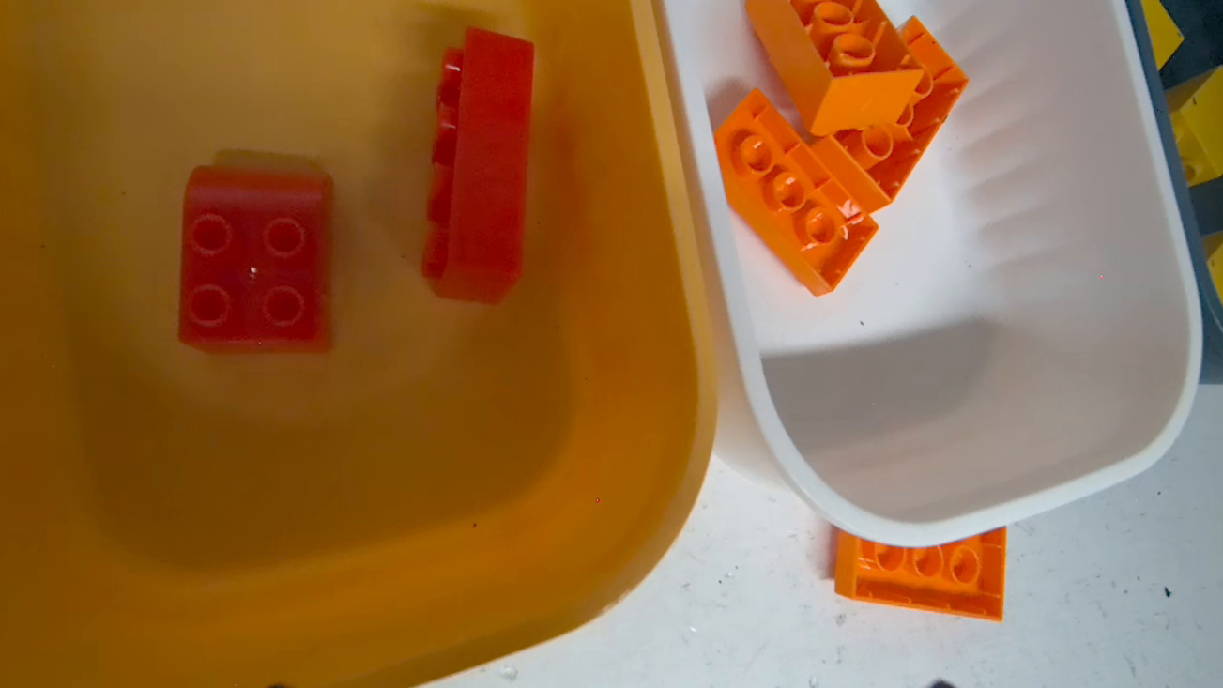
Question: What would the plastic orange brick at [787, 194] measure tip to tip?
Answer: 2.5 inches

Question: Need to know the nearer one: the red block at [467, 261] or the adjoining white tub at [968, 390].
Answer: the red block

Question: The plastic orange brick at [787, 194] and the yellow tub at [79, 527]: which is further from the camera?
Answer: the plastic orange brick

